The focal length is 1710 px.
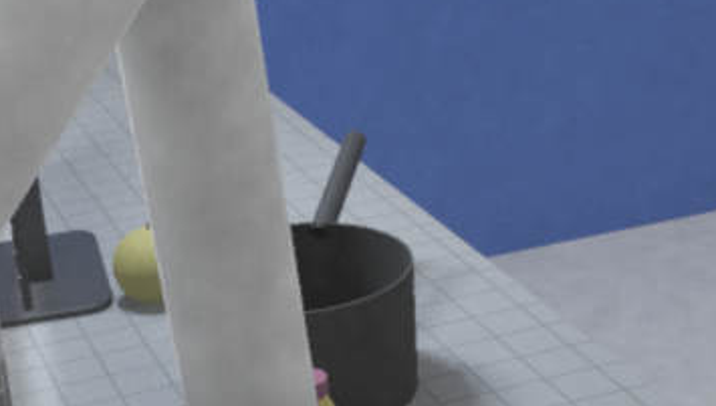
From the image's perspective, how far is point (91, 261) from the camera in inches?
69.36

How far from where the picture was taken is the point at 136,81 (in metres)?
0.96

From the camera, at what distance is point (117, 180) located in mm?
2026

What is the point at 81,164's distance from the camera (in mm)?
2094

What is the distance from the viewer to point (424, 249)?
5.750 feet

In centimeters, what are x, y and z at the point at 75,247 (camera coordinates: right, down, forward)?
(-30.0, 4.7, 180.3)

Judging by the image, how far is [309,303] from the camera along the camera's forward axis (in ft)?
5.09

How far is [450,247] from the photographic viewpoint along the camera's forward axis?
68.99 inches

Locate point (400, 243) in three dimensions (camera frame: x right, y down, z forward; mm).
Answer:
(36, 34, 1466)

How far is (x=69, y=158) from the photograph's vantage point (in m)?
2.12

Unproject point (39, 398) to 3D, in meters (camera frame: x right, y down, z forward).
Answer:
(-0.281, 0.173, 1.490)

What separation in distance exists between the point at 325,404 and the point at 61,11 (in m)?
0.47

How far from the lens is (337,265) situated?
153.2 centimetres
